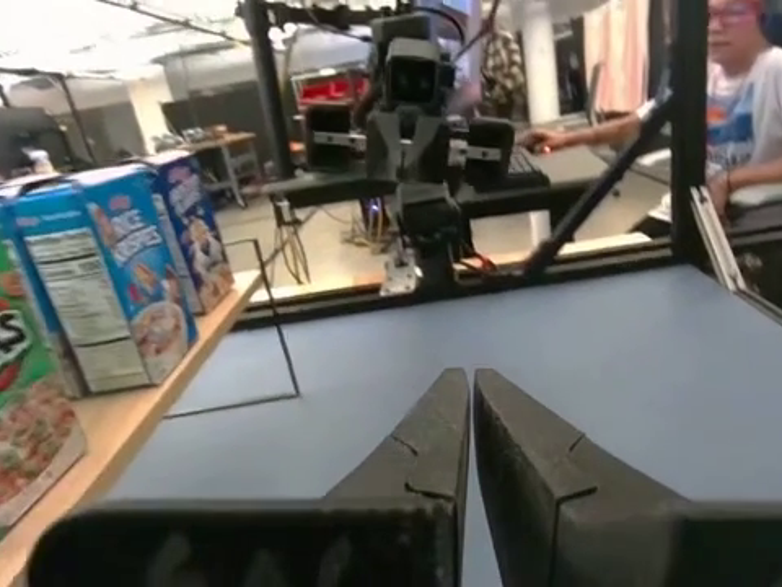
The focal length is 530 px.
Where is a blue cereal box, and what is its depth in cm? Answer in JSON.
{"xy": [85, 217], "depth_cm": 27.6}
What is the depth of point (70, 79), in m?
4.343
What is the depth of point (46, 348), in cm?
23.8
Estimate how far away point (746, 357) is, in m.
0.498
